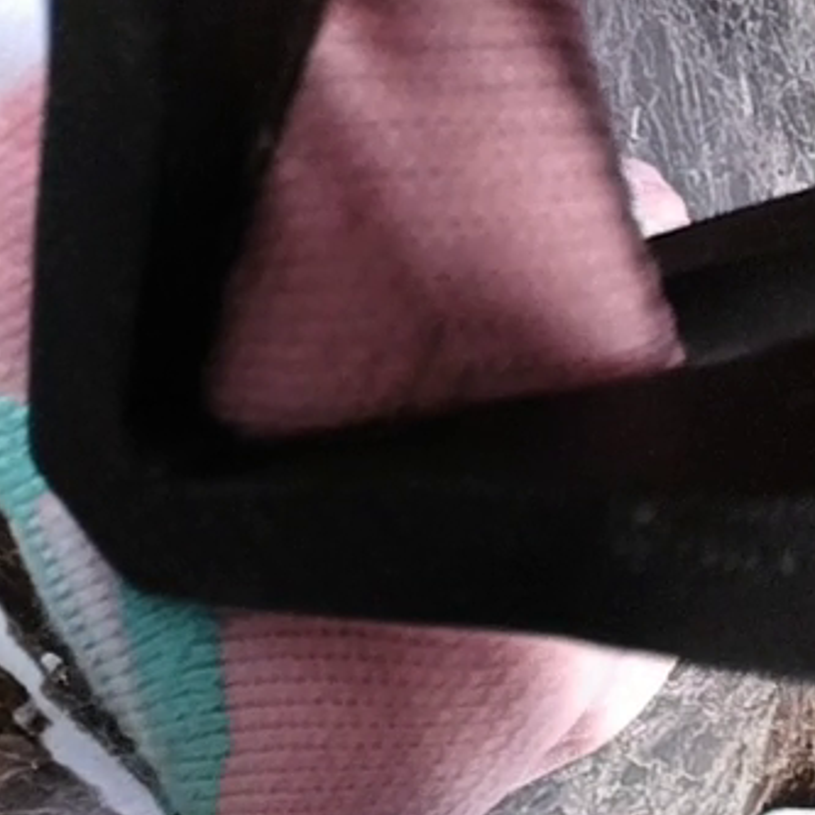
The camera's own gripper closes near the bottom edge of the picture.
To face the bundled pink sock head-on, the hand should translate 0.7cm right and 7.4cm up.
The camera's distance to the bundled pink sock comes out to 4.5cm.
